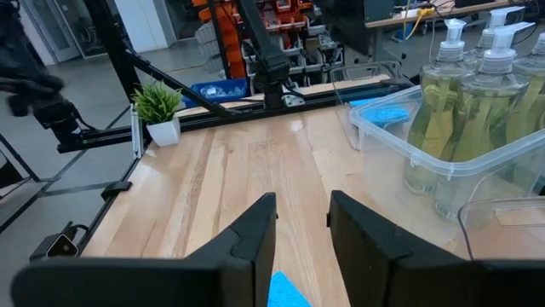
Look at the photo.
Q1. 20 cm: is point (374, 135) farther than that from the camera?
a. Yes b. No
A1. a

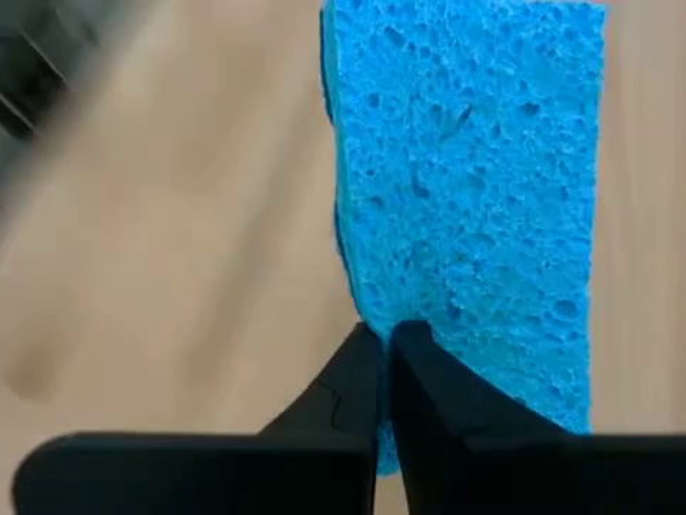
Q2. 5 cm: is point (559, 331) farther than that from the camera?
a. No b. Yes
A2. b

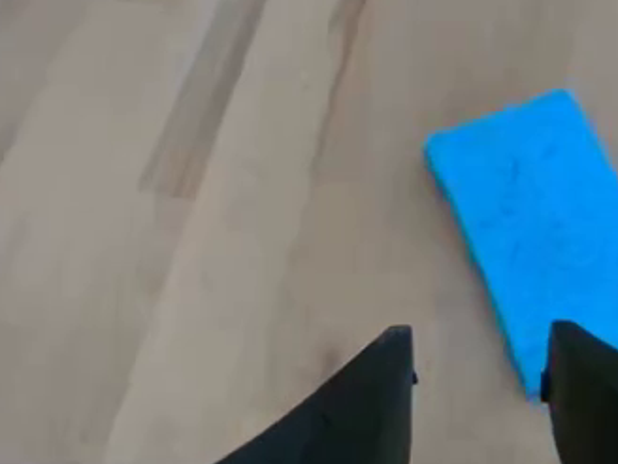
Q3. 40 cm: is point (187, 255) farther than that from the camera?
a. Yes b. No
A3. b

